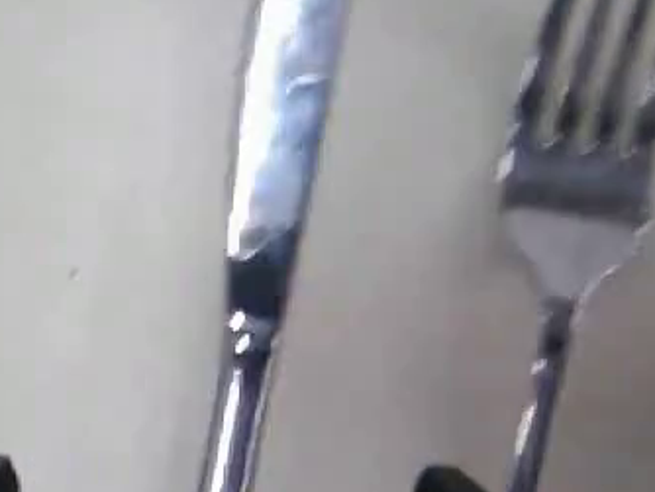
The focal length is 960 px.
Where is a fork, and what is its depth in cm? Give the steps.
Position in the image: (581, 142)
Opposite edges: (498, 182), (649, 216)
Span in the image = √((649 − 498)² + (216 − 182)²) = 155 px
True span ≈ 2.7 cm
Distance from the camera = focal length × true span / span in the image = 960 × 2.7 / 155 = 16.7 cm
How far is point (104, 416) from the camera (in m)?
0.199
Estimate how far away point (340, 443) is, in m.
0.191
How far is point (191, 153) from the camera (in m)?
0.188
